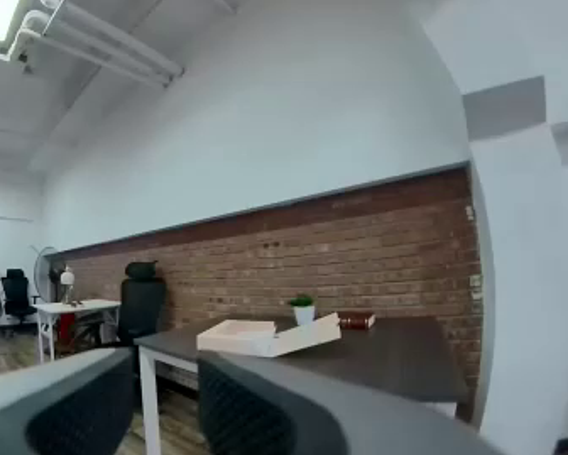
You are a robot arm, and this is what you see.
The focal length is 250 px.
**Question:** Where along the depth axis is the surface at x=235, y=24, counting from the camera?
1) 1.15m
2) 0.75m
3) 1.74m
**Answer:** 3) 1.74m

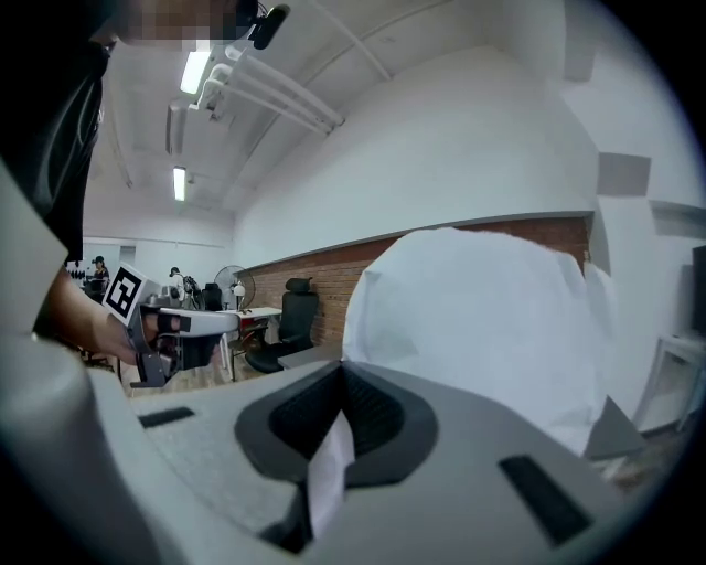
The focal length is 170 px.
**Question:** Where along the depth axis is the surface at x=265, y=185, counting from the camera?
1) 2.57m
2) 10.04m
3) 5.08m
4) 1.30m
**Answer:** 1) 2.57m

